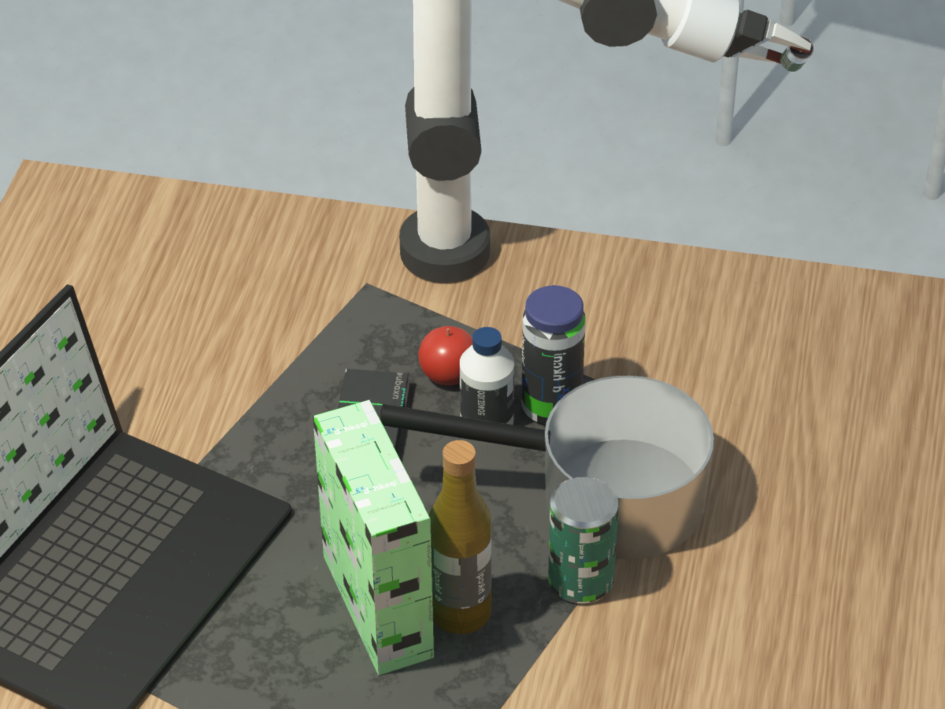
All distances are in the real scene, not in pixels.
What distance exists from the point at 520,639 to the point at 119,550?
417 millimetres

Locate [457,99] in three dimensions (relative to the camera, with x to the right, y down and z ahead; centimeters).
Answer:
(-1.6, -27.2, 250.3)

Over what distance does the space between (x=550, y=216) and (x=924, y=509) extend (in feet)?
5.576

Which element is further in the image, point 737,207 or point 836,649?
point 737,207

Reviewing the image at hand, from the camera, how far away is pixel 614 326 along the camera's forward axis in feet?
8.562

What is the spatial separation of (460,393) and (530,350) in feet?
0.316

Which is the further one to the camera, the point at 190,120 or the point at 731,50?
the point at 190,120

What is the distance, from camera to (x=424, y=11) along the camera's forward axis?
2423 mm

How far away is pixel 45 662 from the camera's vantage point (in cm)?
226.4

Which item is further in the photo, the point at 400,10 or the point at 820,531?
the point at 400,10

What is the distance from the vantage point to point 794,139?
13.704 feet

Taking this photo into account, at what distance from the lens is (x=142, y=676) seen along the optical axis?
2253mm

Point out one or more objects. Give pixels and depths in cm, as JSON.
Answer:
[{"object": "box", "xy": [375, 536], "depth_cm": 212.4}, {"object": "can", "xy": [582, 540], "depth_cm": 225.6}]

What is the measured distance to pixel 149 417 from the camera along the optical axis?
2.515m

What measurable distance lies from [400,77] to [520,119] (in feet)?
0.825

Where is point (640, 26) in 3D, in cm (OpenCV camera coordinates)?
(17.6, -34.2, 244.7)

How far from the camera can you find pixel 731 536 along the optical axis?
2.391 meters

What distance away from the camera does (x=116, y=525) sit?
2387 millimetres
